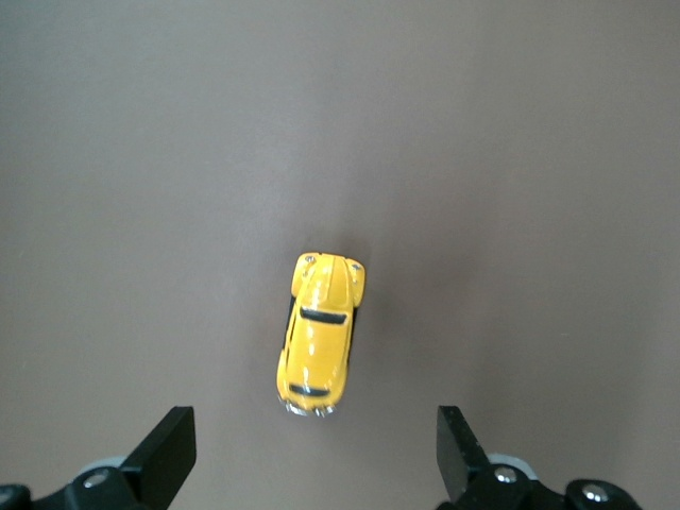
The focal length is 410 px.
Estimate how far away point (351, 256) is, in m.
0.29
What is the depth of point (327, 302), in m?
0.26
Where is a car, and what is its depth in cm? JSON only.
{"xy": [318, 333], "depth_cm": 25.9}
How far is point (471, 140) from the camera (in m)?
0.29
